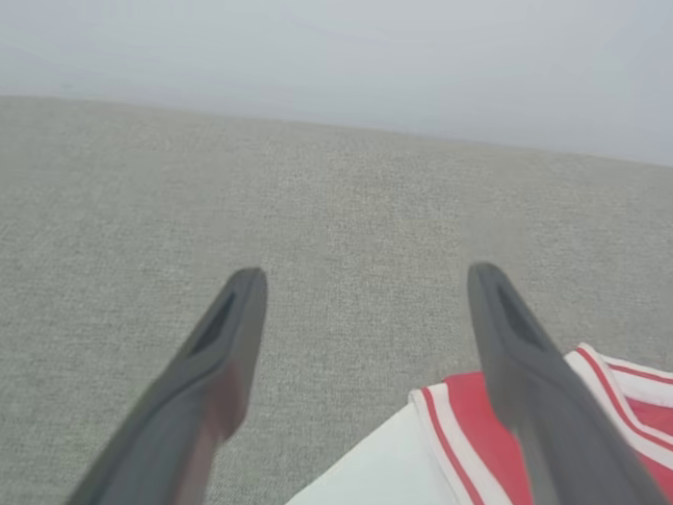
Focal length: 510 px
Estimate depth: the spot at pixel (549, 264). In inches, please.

About 12.0 in from the camera.

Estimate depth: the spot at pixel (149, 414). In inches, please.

About 2.9 in from the camera.

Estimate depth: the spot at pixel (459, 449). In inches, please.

About 8.1 in from the camera.

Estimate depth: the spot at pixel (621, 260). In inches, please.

About 12.3 in from the camera.

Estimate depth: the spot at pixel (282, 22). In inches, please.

About 20.6 in from the camera.

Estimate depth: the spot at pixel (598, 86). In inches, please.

About 21.9 in from the camera.

